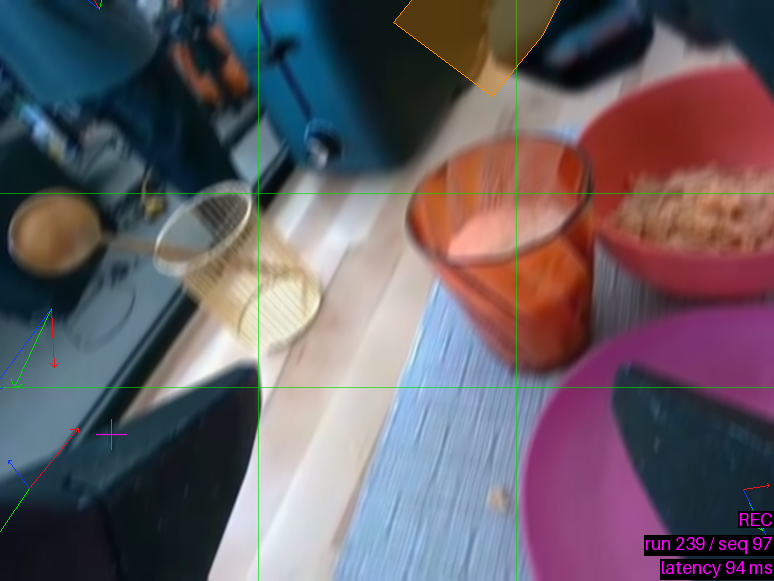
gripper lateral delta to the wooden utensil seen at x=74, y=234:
Left 0.20 m.
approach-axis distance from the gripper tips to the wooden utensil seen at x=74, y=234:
0.21 m.
